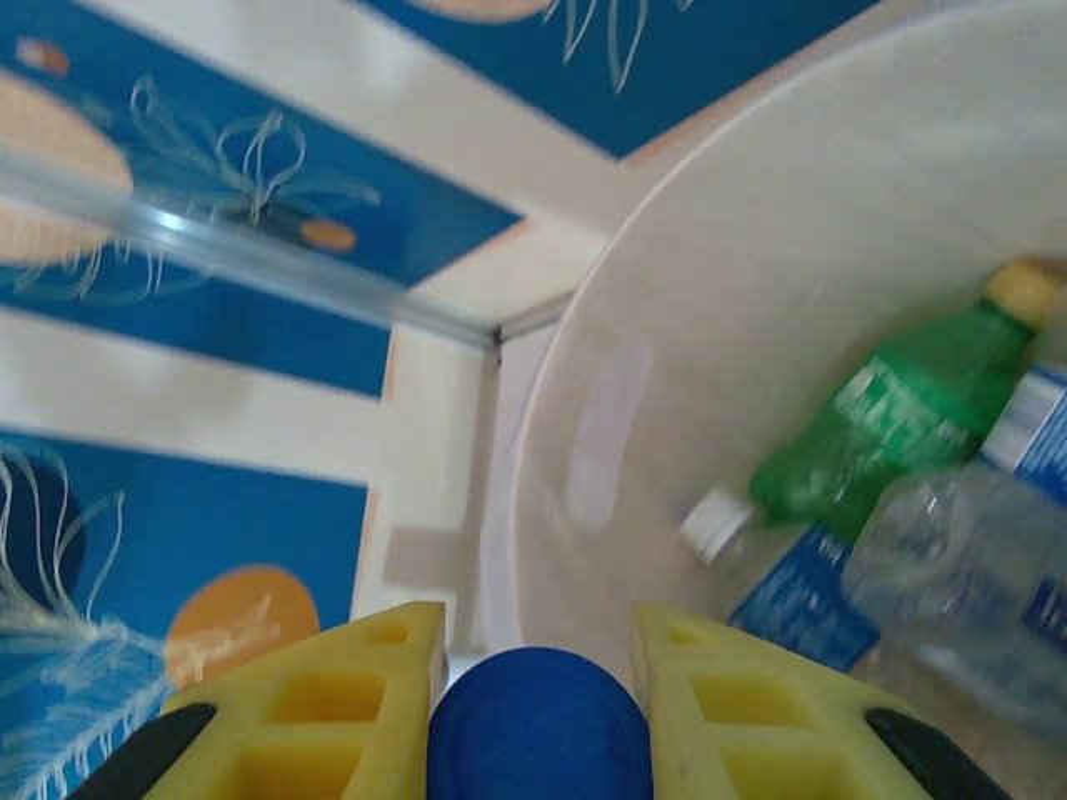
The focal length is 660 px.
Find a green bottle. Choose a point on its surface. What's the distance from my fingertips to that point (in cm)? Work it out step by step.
Where the fingertips would meet: pixel (539, 634), depth ~ 9.4 cm
Green bottle: pixel (921, 407), depth ~ 27.7 cm
Ahead = object depth - fingertip depth = 27.7 - 9.4 = 18.3 cm
Right of the fingertips ~ 16.5 cm
Down from the fingertips ~ -3.0 cm
Total distance = sqrt(ahead**2 + right**2 + down**2) = sqrt(18.3**2 + 16.5**2 + (-3.0)**2) = 24.8 cm
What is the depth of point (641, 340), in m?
0.287
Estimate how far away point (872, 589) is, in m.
0.224
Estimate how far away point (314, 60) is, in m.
0.469
